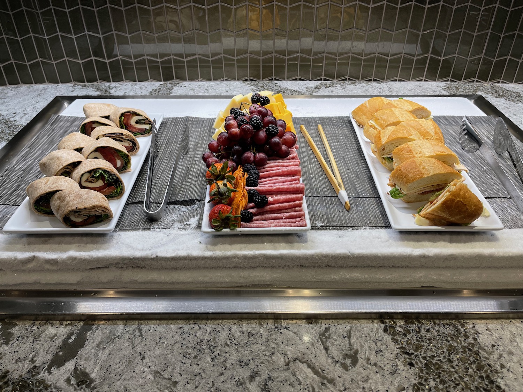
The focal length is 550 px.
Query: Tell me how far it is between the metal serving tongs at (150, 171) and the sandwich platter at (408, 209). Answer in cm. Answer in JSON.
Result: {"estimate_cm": 36.5}
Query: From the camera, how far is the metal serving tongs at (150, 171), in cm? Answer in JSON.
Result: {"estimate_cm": 78.4}
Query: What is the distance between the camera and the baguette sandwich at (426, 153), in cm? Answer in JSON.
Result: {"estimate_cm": 74.7}
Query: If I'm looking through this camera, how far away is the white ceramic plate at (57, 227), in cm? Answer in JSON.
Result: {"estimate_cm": 71.3}
